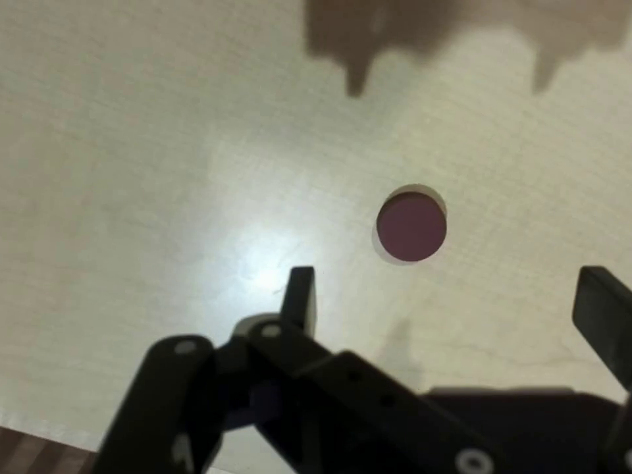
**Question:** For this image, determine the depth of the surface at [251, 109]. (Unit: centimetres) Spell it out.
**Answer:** twenty-six centimetres

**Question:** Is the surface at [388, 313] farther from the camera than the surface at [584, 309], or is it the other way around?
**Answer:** the surface at [388, 313]

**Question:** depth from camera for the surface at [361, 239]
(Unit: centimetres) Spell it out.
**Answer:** twenty-nine centimetres

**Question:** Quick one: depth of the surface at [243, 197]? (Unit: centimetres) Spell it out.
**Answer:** twenty-eight centimetres

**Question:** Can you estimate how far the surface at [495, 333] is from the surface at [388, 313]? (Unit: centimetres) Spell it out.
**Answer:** seven centimetres

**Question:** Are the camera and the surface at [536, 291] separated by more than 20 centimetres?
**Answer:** yes

